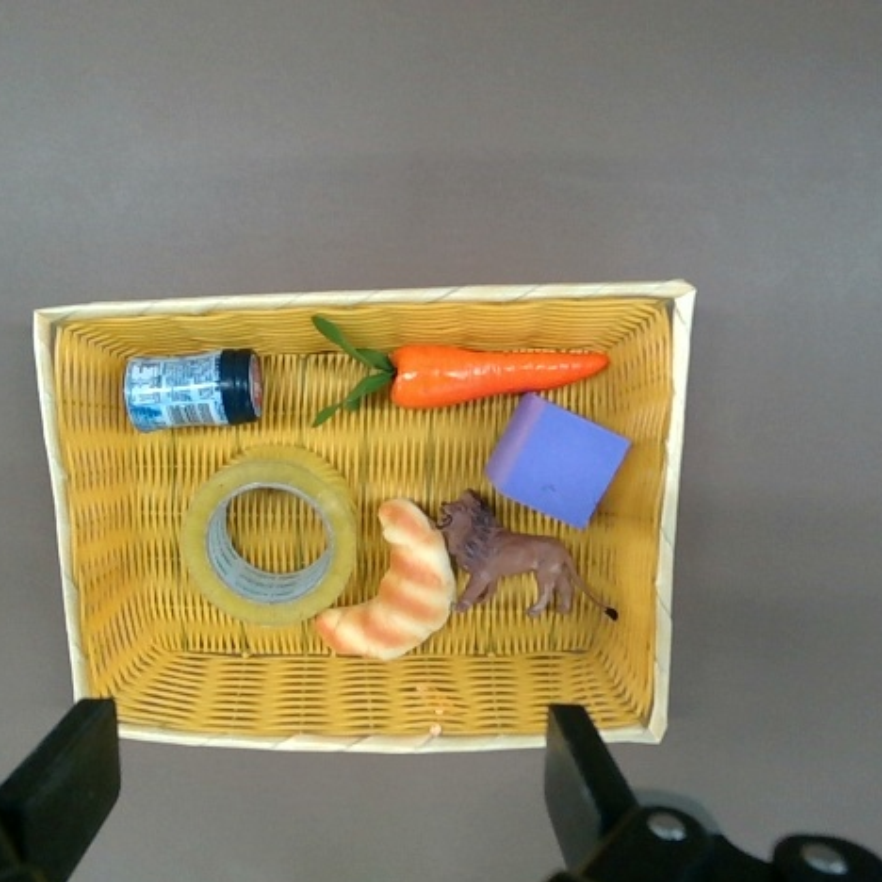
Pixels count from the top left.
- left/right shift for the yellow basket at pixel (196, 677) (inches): 5 to the left
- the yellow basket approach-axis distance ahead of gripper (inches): 13
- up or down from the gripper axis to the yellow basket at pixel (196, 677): down
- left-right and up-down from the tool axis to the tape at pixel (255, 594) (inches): 3 to the left; 3 down
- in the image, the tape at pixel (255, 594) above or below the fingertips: above
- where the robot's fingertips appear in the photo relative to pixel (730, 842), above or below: above
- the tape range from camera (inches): 19
